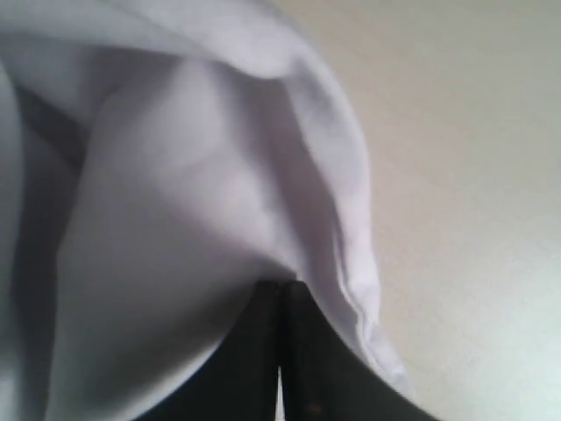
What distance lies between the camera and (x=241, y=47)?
109 millimetres

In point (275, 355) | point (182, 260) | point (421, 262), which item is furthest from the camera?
point (421, 262)

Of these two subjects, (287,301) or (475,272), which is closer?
(287,301)

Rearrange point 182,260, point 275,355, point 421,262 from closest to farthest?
point 275,355 → point 182,260 → point 421,262

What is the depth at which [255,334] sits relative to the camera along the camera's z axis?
0.09m

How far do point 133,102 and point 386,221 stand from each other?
0.08 metres

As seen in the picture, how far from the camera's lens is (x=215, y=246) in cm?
10.9

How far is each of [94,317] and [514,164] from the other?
0.402ft

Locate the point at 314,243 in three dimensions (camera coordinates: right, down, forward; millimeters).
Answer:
(10, 14, 121)

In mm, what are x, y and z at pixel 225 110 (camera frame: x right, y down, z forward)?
(-14, -21, 111)

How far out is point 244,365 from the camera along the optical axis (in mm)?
76

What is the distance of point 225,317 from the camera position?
0.371 ft

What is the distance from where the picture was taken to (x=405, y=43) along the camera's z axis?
4.58 inches

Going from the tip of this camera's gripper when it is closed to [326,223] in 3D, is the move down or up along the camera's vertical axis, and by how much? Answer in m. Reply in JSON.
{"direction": "up", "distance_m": 0.025}

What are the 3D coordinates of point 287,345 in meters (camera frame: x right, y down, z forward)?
(0.002, 0.033, 0.095)

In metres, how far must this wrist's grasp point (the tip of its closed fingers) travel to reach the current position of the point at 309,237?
0.02

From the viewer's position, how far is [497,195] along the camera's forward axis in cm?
13.0

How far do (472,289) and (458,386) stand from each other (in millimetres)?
34

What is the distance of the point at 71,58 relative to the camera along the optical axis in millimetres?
102

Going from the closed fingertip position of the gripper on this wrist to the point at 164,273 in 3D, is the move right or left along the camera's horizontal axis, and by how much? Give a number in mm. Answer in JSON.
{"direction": "left", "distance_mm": 30}

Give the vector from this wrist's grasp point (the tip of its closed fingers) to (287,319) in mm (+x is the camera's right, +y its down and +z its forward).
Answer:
(0, -6, -25)

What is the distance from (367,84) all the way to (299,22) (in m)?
0.02

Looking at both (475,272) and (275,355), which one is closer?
(275,355)

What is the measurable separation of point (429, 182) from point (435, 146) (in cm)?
1.0

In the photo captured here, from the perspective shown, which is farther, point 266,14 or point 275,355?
point 266,14

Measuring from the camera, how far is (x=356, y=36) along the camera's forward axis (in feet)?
0.38
